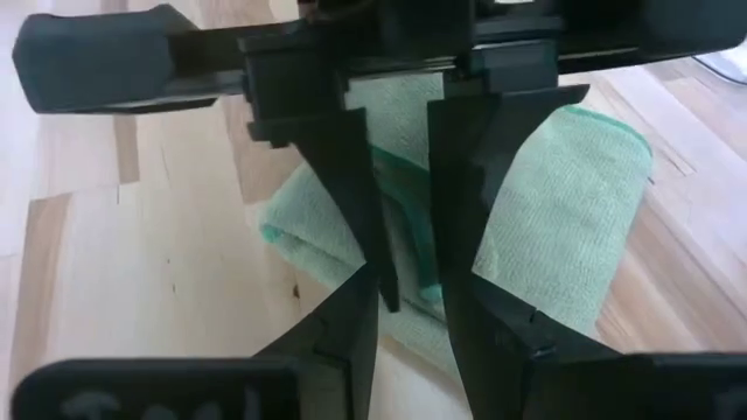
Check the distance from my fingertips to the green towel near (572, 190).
14.0 cm

